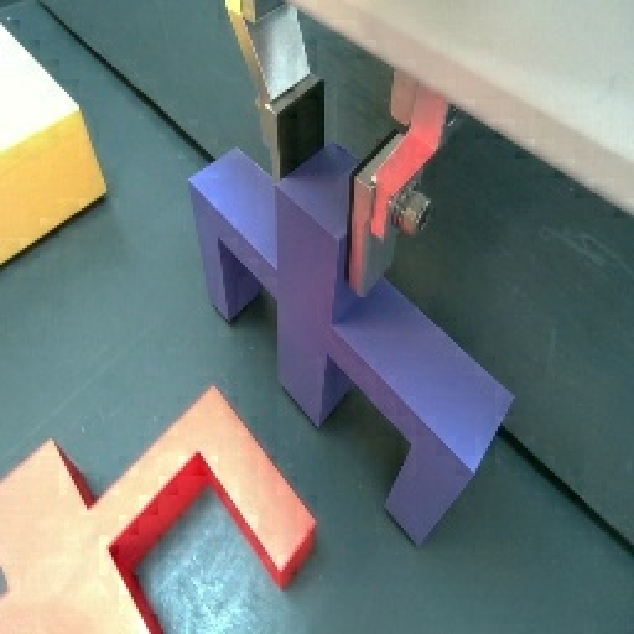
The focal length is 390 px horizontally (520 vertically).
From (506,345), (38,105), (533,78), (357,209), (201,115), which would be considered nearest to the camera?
(533,78)

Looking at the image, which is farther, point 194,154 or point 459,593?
point 194,154

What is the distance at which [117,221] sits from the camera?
272 mm

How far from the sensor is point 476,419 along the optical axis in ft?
0.452

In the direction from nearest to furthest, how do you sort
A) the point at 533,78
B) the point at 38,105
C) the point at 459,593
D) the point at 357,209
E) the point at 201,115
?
1. the point at 533,78
2. the point at 357,209
3. the point at 459,593
4. the point at 38,105
5. the point at 201,115

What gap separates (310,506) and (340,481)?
0.059 ft

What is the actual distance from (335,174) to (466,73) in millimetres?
79

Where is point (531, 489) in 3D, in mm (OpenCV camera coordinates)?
(115, 67, 198)

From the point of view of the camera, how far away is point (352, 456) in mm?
202

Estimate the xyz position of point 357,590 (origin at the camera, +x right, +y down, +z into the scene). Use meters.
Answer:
(0.022, 0.093, 0.173)

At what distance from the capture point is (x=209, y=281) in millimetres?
231

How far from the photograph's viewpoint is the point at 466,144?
209 millimetres

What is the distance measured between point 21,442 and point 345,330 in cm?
17.4

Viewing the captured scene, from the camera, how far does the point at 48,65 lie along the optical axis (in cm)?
36.3

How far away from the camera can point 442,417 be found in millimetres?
137

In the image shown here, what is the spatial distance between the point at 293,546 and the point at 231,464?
0.037 metres

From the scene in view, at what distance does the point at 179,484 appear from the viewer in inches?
6.68

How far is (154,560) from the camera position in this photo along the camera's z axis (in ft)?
0.572

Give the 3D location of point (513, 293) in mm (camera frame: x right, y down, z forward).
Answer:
(106, -9, 200)

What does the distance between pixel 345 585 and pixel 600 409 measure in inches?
5.38

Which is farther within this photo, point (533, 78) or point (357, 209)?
point (357, 209)

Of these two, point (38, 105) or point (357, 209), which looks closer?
point (357, 209)

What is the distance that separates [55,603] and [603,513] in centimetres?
23.8
